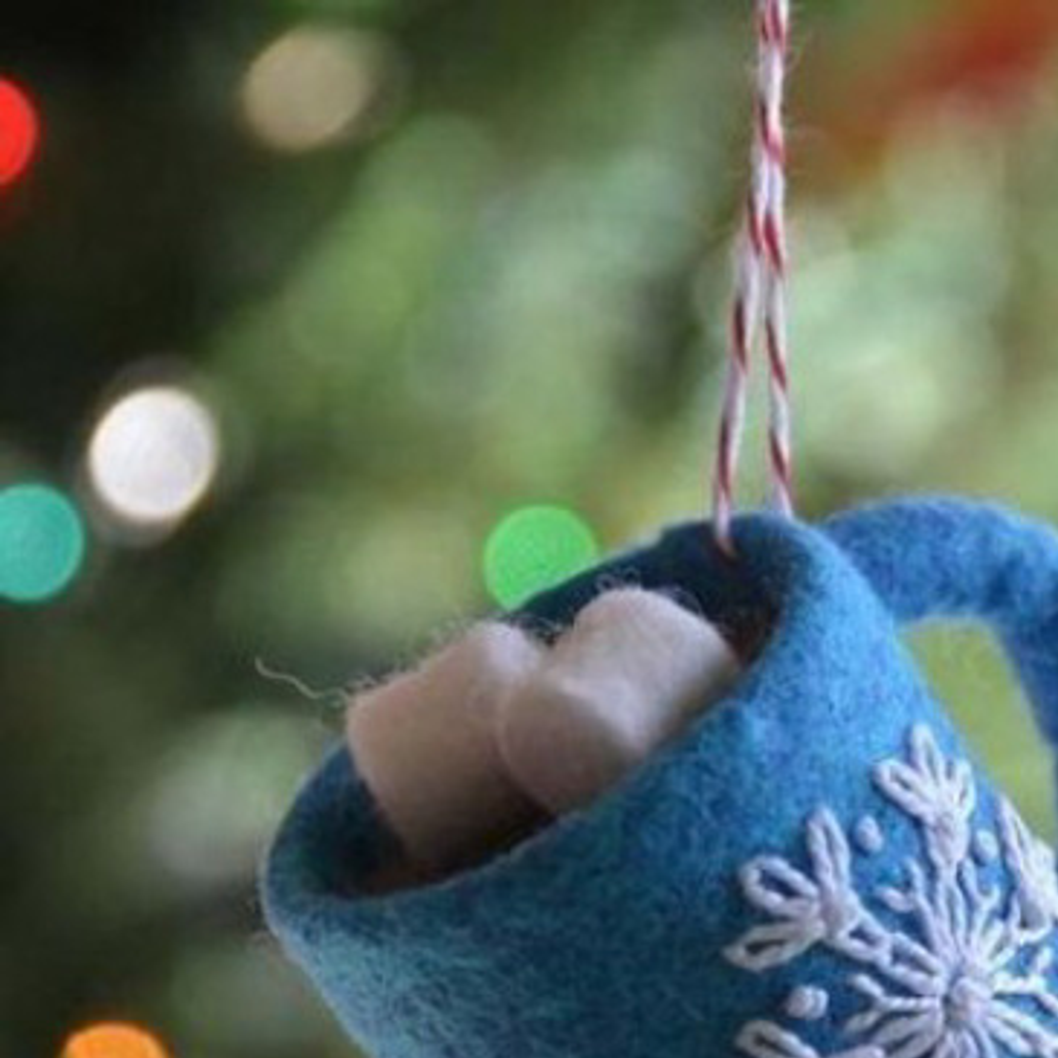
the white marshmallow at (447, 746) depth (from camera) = 34.5 cm
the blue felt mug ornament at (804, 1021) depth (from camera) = 34.2 cm
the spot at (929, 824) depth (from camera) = 34.9 cm
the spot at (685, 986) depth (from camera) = 33.9 cm
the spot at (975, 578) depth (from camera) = 37.3 cm
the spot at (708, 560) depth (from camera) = 36.4 cm
